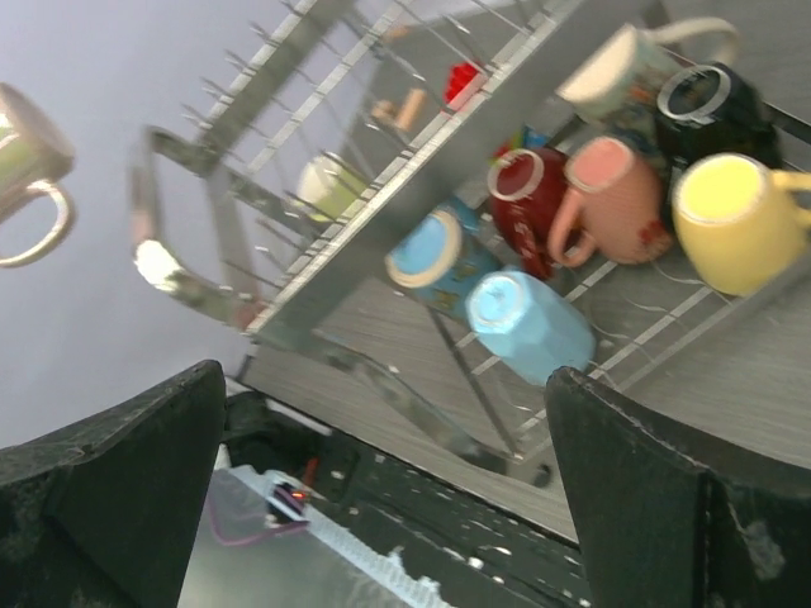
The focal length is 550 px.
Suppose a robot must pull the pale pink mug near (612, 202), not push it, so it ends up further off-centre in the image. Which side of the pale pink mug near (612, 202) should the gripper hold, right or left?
right
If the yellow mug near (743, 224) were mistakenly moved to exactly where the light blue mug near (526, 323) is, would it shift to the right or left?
left
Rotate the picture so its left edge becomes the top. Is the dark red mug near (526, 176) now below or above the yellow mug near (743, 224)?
above
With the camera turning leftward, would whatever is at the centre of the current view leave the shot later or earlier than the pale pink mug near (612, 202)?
later
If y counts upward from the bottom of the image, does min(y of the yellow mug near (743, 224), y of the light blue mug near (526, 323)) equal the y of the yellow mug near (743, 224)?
no
